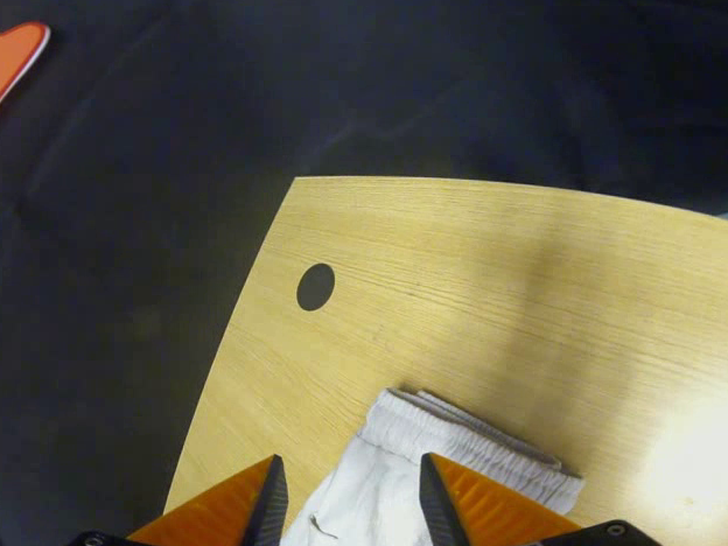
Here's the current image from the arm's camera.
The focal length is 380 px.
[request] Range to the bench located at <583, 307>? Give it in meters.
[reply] 0.226 metres
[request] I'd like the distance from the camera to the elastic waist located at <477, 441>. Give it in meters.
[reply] 0.199 metres
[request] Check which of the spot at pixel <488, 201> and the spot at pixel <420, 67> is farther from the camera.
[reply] the spot at pixel <420, 67>
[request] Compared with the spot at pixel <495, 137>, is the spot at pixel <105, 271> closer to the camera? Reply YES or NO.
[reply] YES
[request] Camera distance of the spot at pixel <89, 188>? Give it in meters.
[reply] 0.296 metres
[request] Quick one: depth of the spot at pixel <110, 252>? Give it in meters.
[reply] 0.336 metres
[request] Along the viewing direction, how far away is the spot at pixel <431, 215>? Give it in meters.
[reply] 0.353 metres
